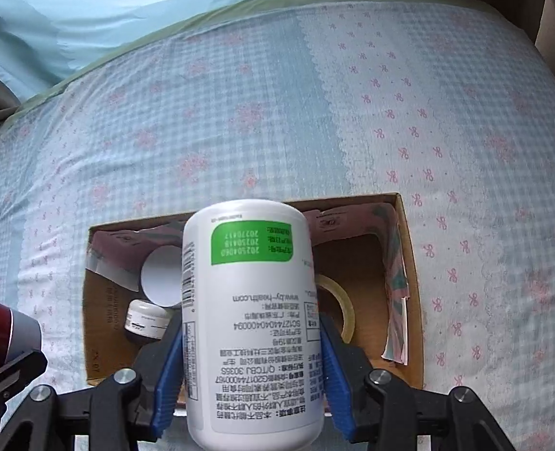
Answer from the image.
In this picture, how far from the camera is the small dark jar at (143, 320)? [m] 0.281 metres.
In this picture, how far from the camera is the spot at (92, 16)? [m] 0.617 metres.
In this picture, how far from the camera is the spot at (48, 320)? [m] 0.363 metres.
In this picture, how far from the camera is the white bottle at (250, 330)? [m] 0.080 metres.
In this picture, how far from the camera is the box at (411, 301)? [m] 0.209 metres.
In this picture, how far from the camera is the spot at (77, 291)? [m] 0.368 metres.
